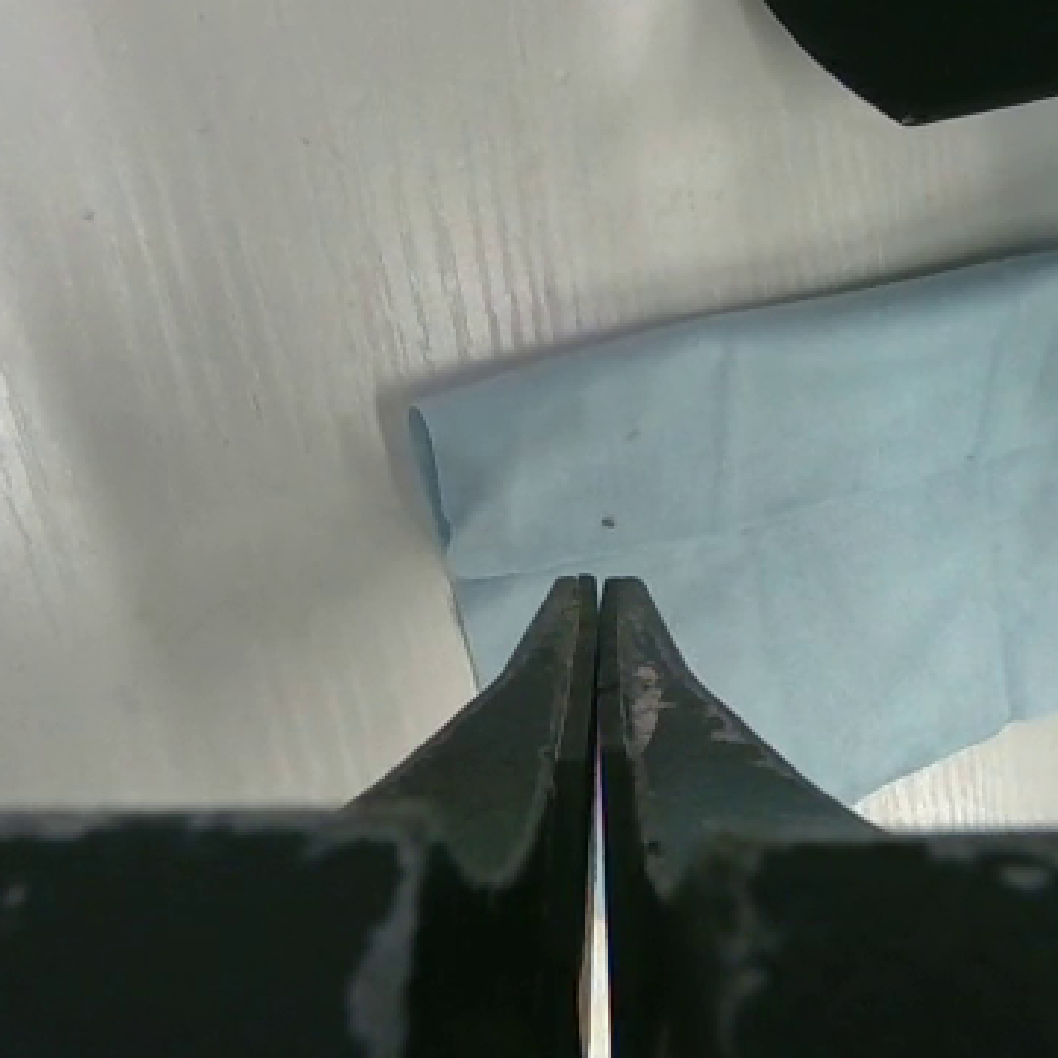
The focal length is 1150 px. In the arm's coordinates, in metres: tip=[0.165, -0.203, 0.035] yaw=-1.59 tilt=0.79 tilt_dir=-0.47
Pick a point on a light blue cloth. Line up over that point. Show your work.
Light blue cloth: at (886, 551)
Spot straight below the gripper: (529, 552)
Gap right in the picture ≈ 0.065 m
Gap up in the picture ≈ -0.007 m
Picture right, in the arm's axes = (cos(yaw), sin(yaw)) = (cos(-1.59), sin(-1.59)) = (-0.019, -1.000)
Picture up, in the arm's axes = (-sin(yaw), cos(yaw)) = (1.000, -0.019)
Move = gap right · picture right + gap up · picture up = 0.065 · (-0.019, -1.000) + (-0.007) · (1.000, -0.019) = (-0.008, -0.065) m
New position = tip + move = (0.165, -0.203) + (-0.008, -0.065) = (0.157, -0.268) m
Length of the move = √((-0.008)² + (-0.065)²) = 0.065 m
Lined up already (within 0.02 m)? 0.065 ≥ 0.02, so no
